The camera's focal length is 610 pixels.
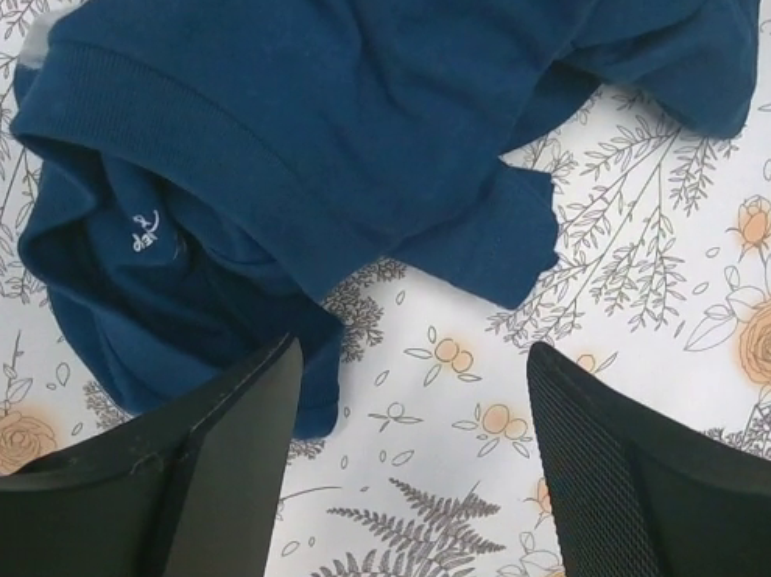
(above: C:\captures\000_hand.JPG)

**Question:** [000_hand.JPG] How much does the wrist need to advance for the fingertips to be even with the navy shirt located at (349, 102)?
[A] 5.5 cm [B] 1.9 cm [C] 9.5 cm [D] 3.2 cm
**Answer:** A

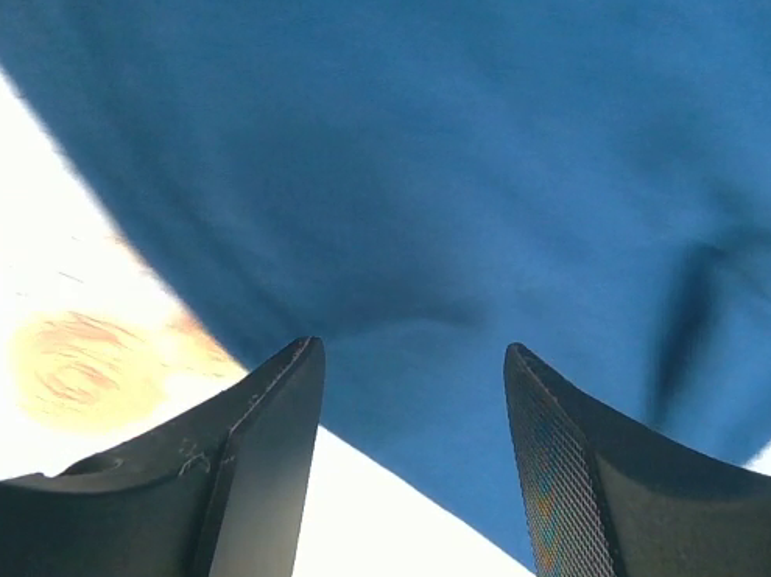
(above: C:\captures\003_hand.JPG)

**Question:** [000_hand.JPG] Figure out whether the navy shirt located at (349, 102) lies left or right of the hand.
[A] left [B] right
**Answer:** A

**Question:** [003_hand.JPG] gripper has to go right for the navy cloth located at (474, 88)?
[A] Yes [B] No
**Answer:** A

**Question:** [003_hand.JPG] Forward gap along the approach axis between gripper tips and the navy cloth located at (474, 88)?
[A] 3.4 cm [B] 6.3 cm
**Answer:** A

